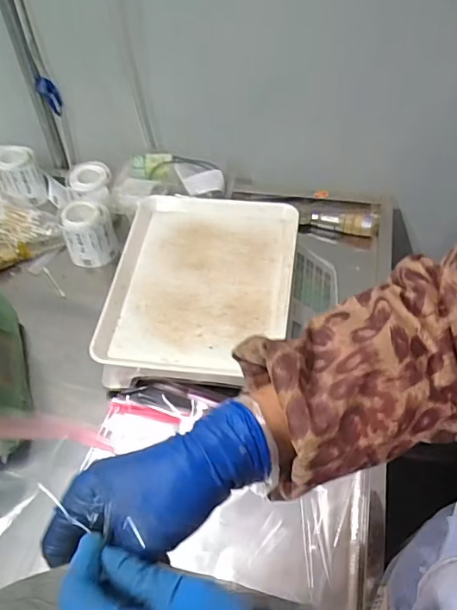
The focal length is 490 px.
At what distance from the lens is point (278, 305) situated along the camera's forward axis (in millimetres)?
597

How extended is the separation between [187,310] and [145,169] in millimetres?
299

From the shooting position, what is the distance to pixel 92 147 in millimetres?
867

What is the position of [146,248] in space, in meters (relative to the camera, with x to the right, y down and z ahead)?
(-0.103, -0.053, 0.668)

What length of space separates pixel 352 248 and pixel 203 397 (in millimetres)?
376

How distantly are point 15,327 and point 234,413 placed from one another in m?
0.484

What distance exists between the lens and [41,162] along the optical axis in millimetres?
925

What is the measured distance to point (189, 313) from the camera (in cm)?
59.7

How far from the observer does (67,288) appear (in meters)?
0.759

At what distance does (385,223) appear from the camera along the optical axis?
85.9cm

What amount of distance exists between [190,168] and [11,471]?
1.627 feet

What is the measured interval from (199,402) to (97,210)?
33.5 centimetres

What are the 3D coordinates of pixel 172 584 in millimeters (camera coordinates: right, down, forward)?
(-25, 123, 192)

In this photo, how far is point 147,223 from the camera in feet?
2.347

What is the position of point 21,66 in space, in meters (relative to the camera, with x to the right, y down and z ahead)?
(-0.281, -0.294, 0.813)

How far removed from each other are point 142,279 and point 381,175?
0.377 metres

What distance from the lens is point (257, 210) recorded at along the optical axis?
0.710m

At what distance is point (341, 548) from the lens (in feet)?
1.550
